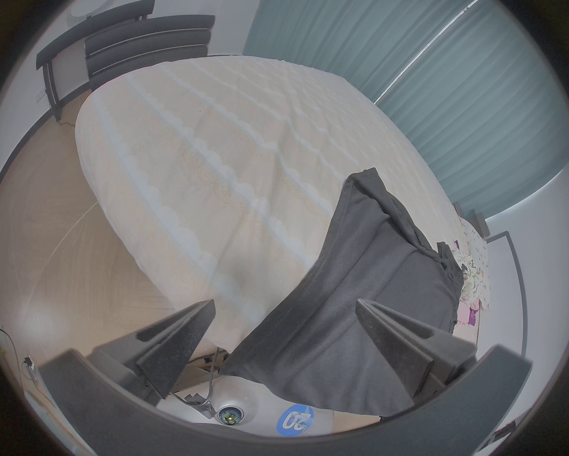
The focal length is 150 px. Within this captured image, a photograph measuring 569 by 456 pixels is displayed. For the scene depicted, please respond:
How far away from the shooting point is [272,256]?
5.73 inches

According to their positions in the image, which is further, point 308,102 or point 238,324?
point 308,102

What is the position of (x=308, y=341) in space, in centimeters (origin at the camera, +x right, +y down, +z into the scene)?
(2.4, 10.8, 12.5)

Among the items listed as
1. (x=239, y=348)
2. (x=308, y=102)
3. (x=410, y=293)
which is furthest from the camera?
(x=308, y=102)

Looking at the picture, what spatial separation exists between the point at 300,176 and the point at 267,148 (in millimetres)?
59

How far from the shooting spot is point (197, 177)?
0.467 ft

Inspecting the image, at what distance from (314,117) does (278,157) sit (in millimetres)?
188

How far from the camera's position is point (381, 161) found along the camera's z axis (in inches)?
13.79

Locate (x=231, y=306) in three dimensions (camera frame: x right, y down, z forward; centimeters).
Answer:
(-4.4, 6.7, 11.8)

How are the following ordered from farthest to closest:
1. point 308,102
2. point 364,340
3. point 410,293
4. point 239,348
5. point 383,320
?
point 308,102, point 410,293, point 364,340, point 239,348, point 383,320

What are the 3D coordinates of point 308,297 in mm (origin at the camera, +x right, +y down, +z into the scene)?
(24, 66, 138)

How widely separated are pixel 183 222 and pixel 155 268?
50 mm

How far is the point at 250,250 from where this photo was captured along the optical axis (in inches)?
5.46

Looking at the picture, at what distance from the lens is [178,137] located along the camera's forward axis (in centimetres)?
14.7

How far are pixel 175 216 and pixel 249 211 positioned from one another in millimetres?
70

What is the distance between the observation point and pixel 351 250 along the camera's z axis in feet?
0.581

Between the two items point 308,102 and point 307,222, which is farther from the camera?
point 308,102

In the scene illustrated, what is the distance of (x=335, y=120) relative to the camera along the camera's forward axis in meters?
0.325

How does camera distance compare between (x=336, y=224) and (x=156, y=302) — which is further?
(x=156, y=302)

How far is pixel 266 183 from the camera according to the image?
172mm

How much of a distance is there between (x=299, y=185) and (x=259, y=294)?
13.6 cm

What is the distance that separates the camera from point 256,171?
172 mm

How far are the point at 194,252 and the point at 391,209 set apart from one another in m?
0.287
